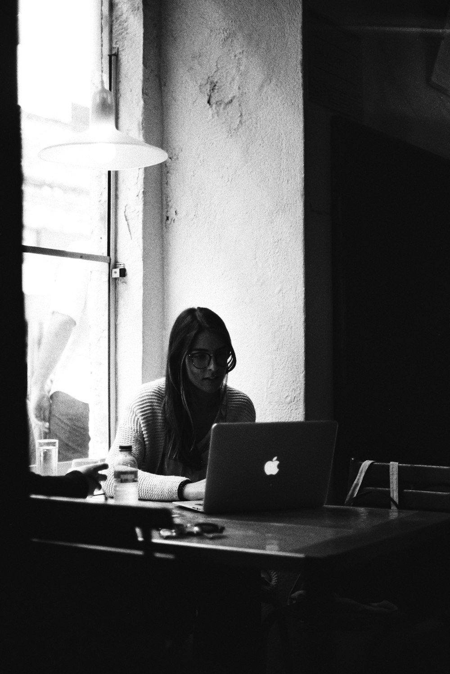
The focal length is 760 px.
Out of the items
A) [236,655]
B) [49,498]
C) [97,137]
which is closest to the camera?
[49,498]

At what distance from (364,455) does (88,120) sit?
79.2 inches

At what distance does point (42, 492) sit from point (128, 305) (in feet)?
6.15

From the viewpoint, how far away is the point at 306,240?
3174 millimetres

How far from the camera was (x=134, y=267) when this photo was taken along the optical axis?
364 centimetres

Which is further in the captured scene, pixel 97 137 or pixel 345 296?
pixel 345 296

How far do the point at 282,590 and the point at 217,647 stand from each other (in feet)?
3.23

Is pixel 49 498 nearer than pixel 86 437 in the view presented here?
Yes

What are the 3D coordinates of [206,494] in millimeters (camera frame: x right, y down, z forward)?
(-54, 463, 2242)

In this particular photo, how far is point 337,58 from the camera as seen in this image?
3.31 m

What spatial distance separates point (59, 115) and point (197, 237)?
0.84m

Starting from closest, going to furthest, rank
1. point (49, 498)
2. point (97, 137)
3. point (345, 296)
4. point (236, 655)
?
point (49, 498) → point (236, 655) → point (97, 137) → point (345, 296)

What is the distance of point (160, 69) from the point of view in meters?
3.73

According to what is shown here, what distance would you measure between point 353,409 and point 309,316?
46 centimetres

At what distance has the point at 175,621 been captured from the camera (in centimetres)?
219

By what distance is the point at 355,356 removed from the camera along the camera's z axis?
10.9 ft

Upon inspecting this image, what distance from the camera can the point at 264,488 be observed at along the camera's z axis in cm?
229

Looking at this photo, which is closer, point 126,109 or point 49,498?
point 49,498

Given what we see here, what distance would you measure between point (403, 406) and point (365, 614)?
147cm

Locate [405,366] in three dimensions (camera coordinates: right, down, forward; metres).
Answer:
(0.85, 0.14, 3.58)

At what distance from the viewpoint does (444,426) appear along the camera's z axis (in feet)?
12.3

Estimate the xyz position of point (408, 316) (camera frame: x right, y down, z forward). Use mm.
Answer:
(871, -95, 3609)

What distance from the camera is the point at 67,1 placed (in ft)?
11.7
